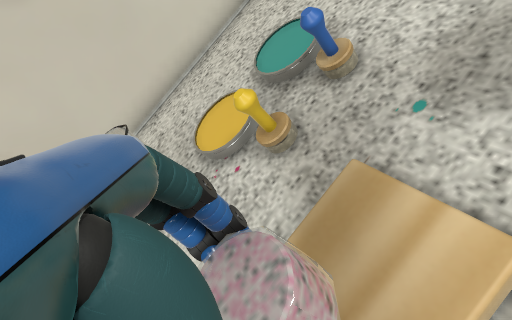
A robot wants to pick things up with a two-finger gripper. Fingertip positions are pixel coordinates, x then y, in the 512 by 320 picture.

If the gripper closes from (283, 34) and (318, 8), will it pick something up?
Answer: No

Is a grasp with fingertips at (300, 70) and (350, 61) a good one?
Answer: No

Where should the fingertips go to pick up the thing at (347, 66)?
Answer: [[302, 50], [343, 21]]

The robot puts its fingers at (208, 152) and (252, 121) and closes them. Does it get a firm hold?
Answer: No

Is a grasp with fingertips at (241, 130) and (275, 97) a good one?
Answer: Yes

